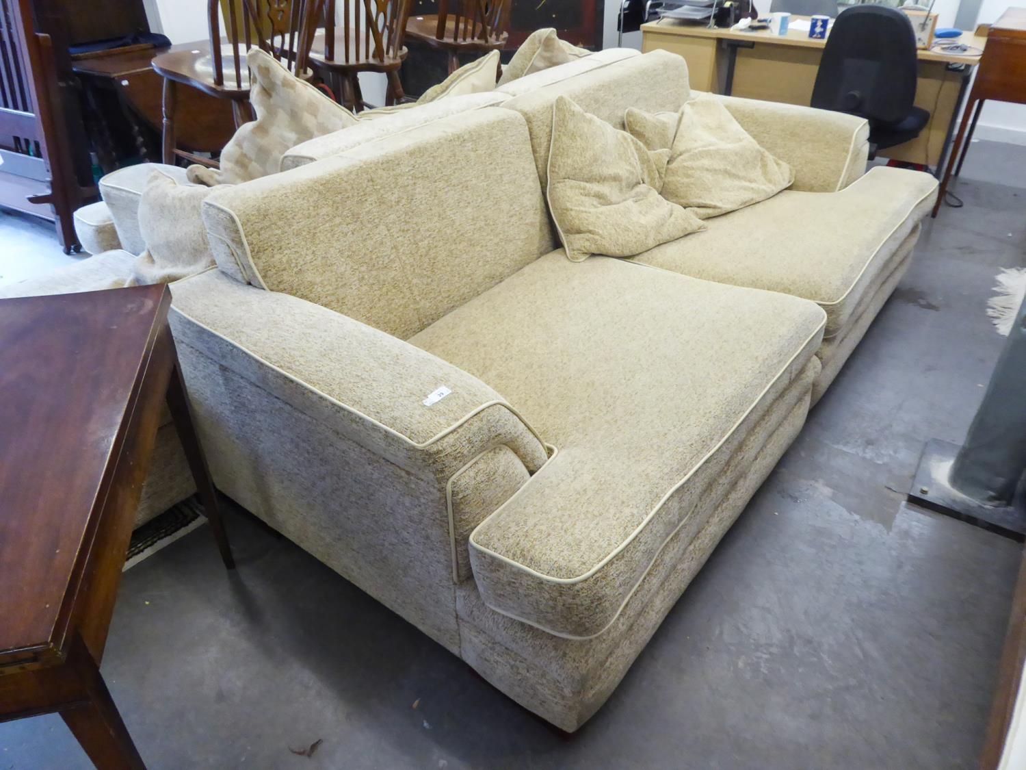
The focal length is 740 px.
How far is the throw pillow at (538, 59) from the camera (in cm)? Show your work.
Opposite edges: (497, 84), (591, 52)
Physical size ≈ 30.9 cm
Size in the image = √((591 - 497)² + (84 - 52)²) = 99 px
Depth = focal length × physical size / size in the image = 740 × 30.9 / 99 = 231.0 cm
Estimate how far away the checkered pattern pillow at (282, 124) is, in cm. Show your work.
Opposite edges: (280, 62), (194, 183)
Physical size ≈ 32.6 cm
Size in the image = √((280 - 194)² + (183 - 62)²) = 148 px
Depth = focal length × physical size / size in the image = 740 × 32.6 / 148 = 163.0 cm
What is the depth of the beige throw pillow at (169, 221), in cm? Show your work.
Opposite edges: (155, 171), (155, 284)
Physical size ≈ 23.4 cm
Size in the image = 284 - 171 = 113 px
Depth = focal length × physical size / size in the image = 740 × 23.4 / 113 = 153.2 cm
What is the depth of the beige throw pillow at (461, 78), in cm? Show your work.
Opposite edges: (415, 103), (500, 60)
Physical size ≈ 26.1 cm
Size in the image = √((500 - 415)² + (103 - 60)²) = 95 px
Depth = focal length × physical size / size in the image = 740 × 26.1 / 95 = 203.3 cm
